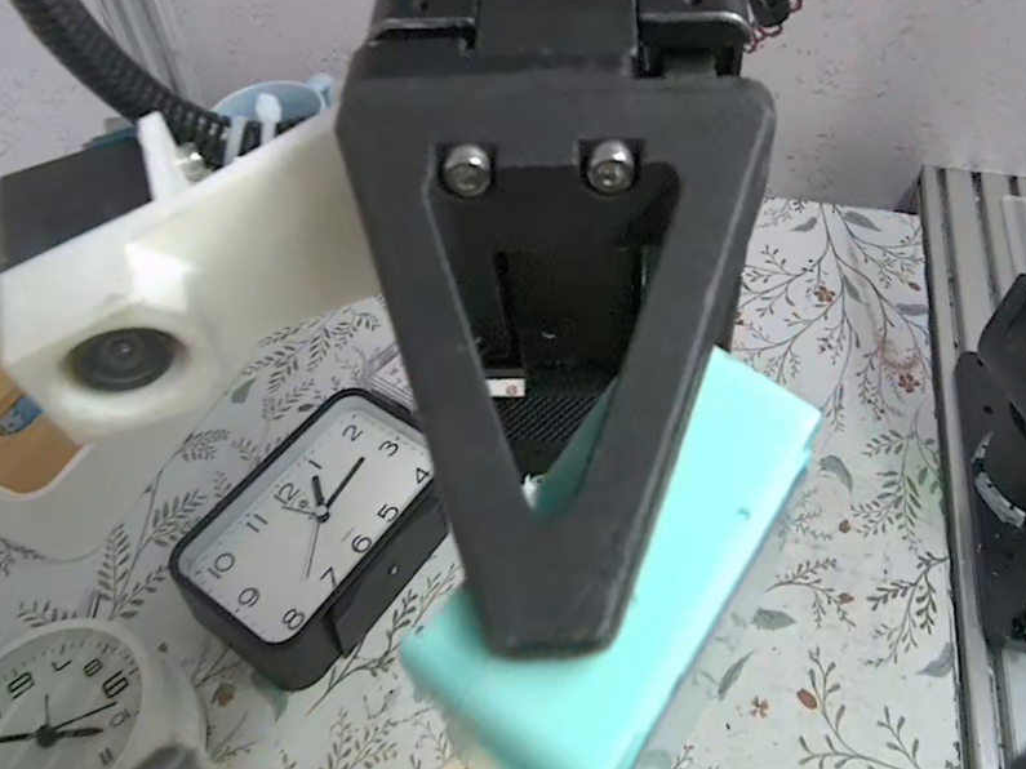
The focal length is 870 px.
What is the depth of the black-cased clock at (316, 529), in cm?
51.5
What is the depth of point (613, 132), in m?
0.130
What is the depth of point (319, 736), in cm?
44.2
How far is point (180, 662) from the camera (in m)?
0.466
